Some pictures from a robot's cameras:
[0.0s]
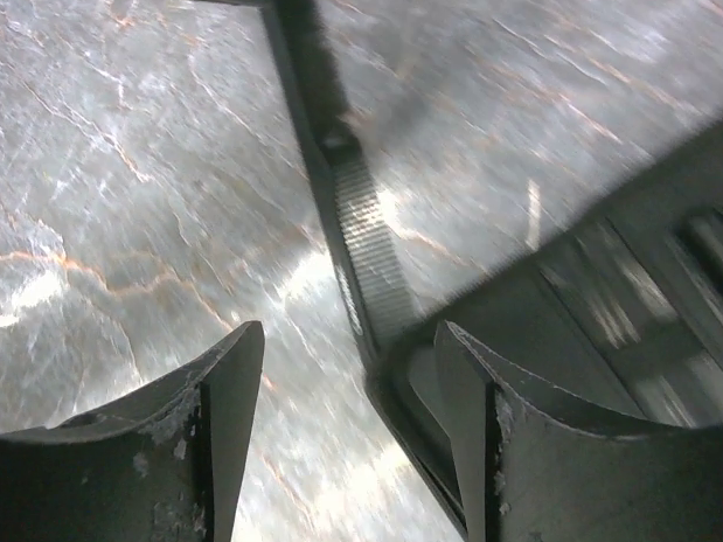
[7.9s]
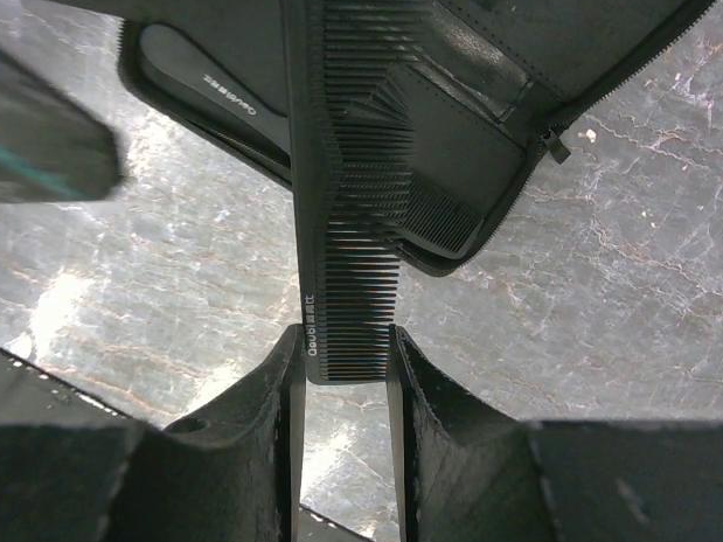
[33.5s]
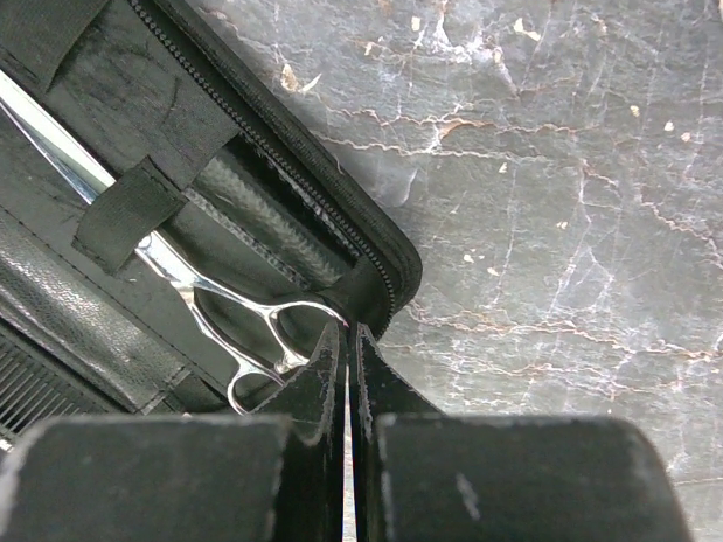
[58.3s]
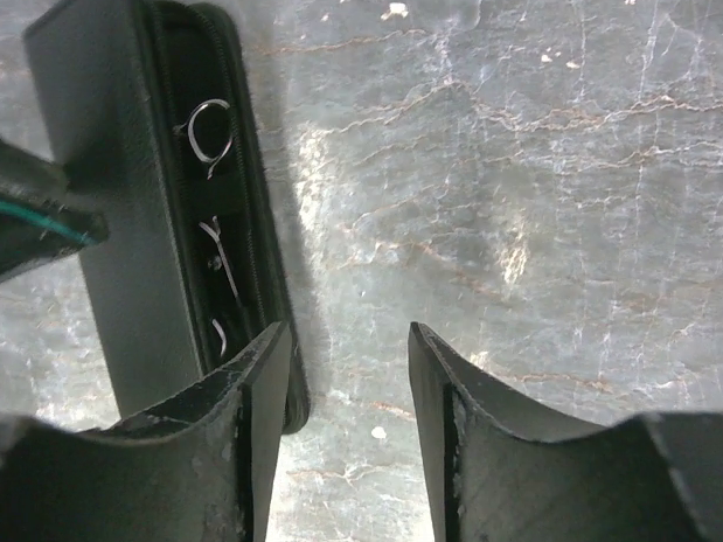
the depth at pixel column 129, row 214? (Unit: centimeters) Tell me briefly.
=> 19.0 centimeters from the camera.
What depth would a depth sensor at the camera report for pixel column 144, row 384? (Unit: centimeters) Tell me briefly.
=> Maybe 22.0 centimeters.
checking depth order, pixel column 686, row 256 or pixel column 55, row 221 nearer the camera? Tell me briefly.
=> Pixel column 55, row 221, by the look of it.
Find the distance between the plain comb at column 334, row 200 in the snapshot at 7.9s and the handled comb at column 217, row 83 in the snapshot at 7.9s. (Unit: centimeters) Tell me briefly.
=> Around 16.4 centimeters.
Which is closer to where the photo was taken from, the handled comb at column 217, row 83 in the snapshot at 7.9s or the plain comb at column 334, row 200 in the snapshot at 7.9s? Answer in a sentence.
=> The plain comb is closer to the camera.
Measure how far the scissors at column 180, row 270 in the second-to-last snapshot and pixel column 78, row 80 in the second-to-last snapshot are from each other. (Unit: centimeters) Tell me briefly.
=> About 6.4 centimeters apart.
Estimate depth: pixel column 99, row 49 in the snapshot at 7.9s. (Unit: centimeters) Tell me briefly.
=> About 23.5 centimeters.
